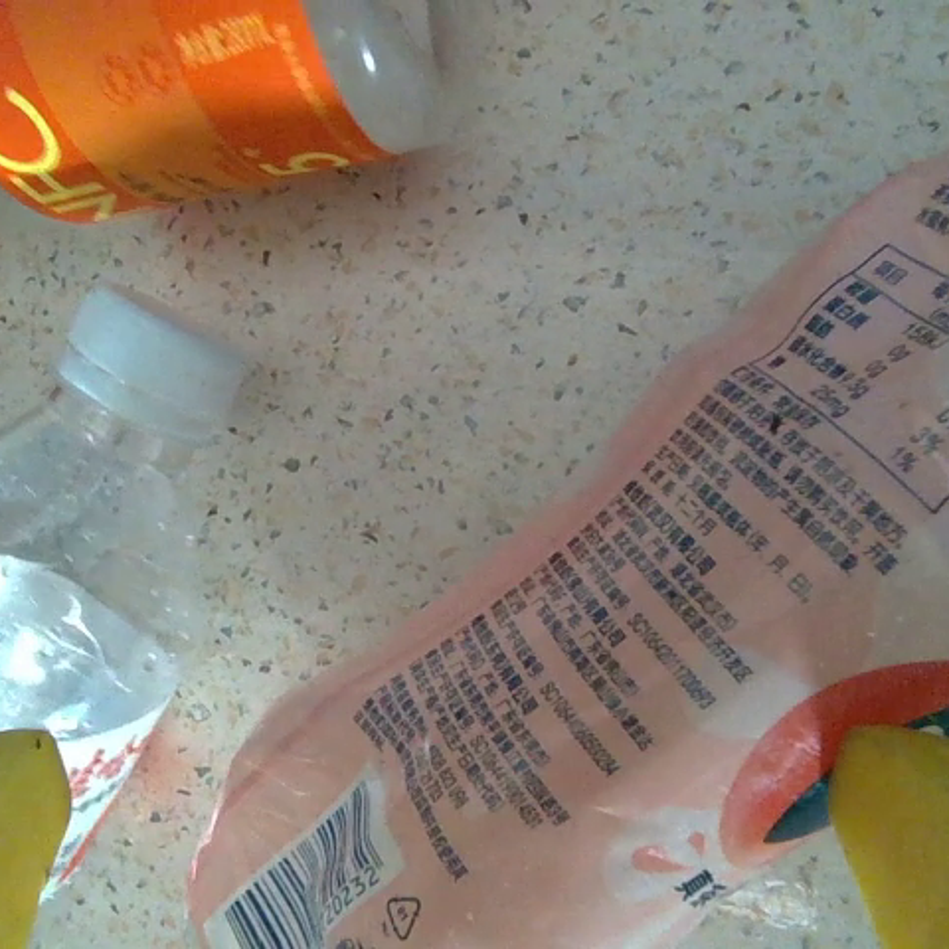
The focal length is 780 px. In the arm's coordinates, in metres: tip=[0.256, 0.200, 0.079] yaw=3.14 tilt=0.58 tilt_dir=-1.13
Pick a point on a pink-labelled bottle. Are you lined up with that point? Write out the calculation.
Pink-labelled bottle: at (631, 653)
Going straight down, the gripper lands at: (465, 750)
Offset right in the picture ~ 0.021 m
Offset up in the picture ~ 0.014 m
Picture right, in the arm's axes = (cos(yaw), sin(yaw)) = (cos(3.14), sin(3.14)) = (-1.000, 0.002)
Picture up, in the arm's axes = (-sin(yaw), cos(yaw)) = (-0.002, -1.000)
Move = offset right * picture right + offset up * picture up = 0.021 * (-1.000, 0.002) + 0.014 * (-0.002, -1.000) = (-0.021, -0.014) m
Target = tip + move = (0.256, 0.200) + (-0.021, -0.014) = (0.235, 0.186) m
Distance to move = sqrt((-0.021)**2 + (-0.014)**2) = 0.025 m
Lined up (within 0.02 m)? 0.025 >= 0.02, so no
